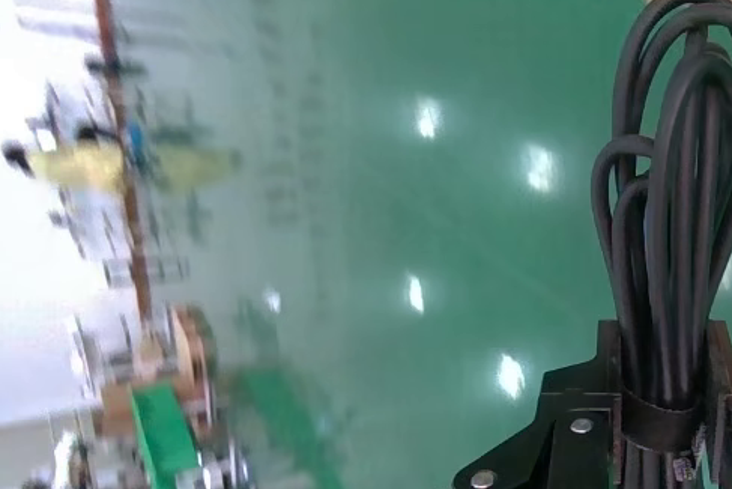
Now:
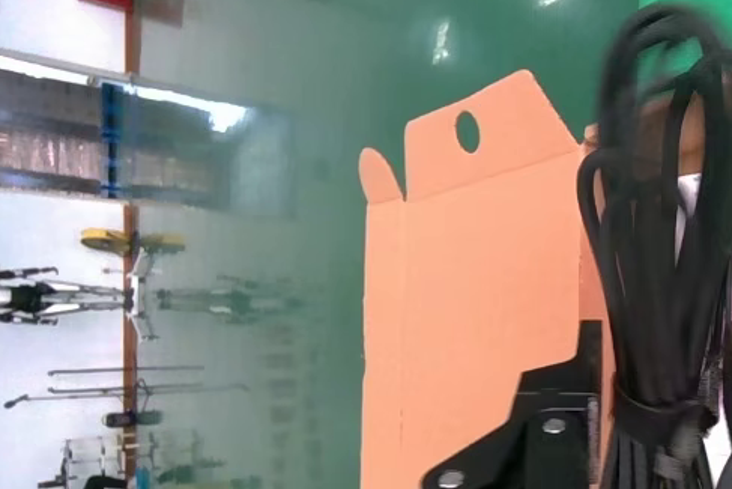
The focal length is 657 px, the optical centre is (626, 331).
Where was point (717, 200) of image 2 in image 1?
moved
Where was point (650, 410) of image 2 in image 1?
moved
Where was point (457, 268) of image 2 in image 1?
out of view
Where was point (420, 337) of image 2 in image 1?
out of view
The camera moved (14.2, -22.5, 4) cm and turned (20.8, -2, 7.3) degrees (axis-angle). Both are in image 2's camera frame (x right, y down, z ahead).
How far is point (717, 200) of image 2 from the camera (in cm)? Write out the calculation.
Same point in image 1: it moved, so can't triangulate
Depth ≈ 14.3 cm
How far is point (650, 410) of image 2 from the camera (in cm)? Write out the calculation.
Same point in image 1: it moved, so can't triangulate
Depth ≈ 14.9 cm
